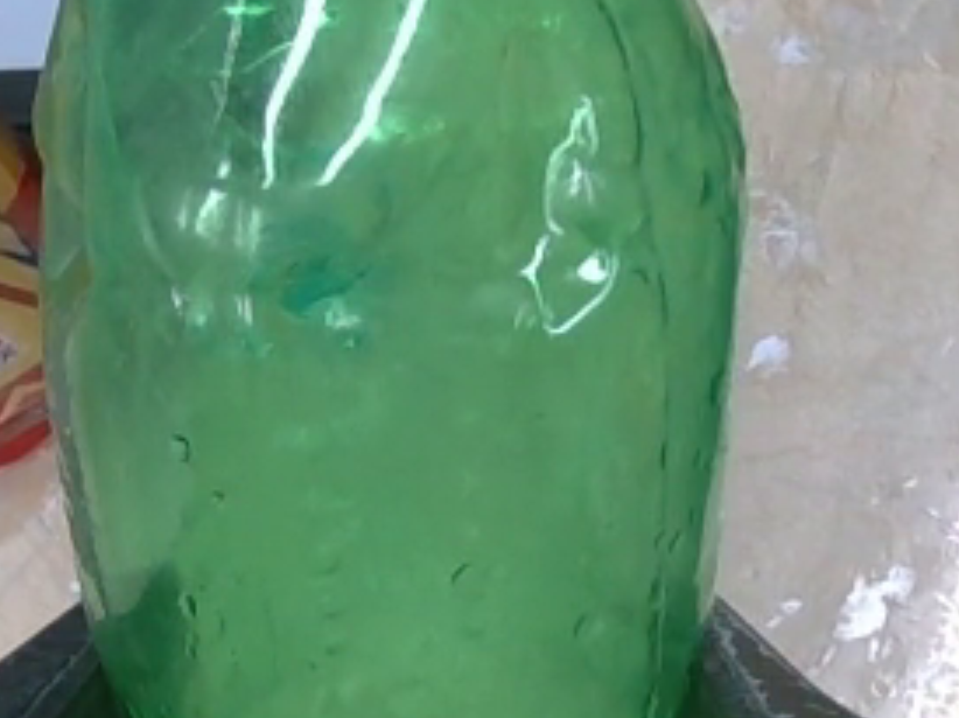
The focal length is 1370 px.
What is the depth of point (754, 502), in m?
0.297
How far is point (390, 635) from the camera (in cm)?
9.4
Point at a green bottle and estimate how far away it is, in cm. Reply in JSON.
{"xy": [390, 117], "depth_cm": 8.5}
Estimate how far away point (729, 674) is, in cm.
11.2
